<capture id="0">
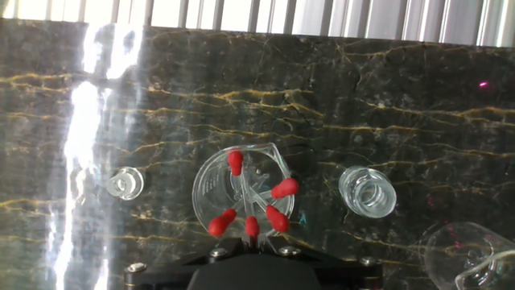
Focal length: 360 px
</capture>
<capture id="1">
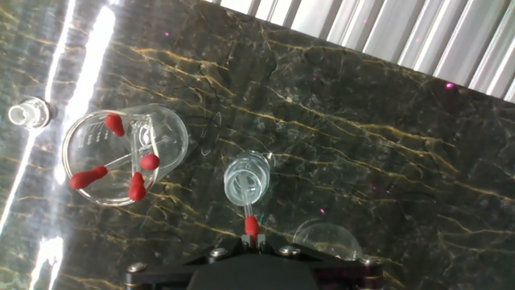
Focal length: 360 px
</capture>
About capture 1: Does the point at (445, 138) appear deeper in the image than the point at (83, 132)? yes
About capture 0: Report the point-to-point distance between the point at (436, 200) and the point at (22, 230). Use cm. 47.6 cm
